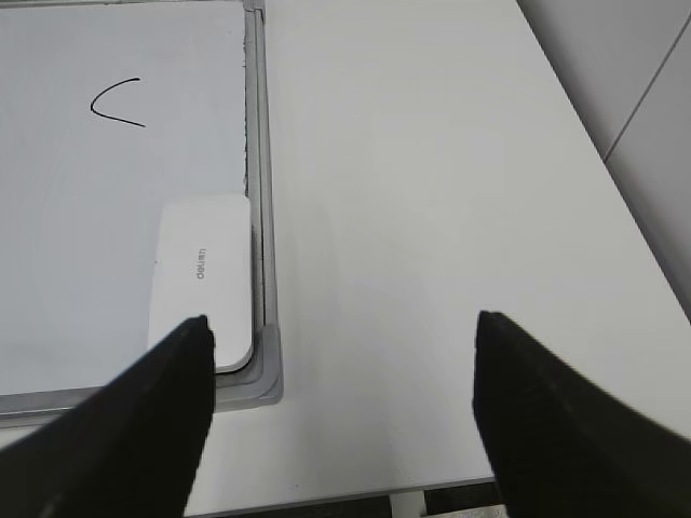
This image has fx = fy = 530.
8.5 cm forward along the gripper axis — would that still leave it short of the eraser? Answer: Yes
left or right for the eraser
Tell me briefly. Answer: Left, I think.
